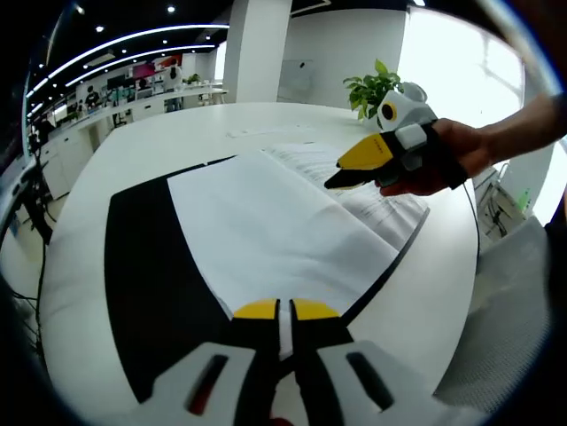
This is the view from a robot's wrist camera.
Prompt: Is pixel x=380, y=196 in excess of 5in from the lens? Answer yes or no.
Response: Yes.

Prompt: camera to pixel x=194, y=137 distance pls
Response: 41.7cm.

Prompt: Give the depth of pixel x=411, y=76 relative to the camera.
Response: 147.2cm.

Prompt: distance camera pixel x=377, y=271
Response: 17.0cm.

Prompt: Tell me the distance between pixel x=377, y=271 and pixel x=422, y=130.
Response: 15.3cm.

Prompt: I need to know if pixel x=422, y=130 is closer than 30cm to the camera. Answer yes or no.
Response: Yes.

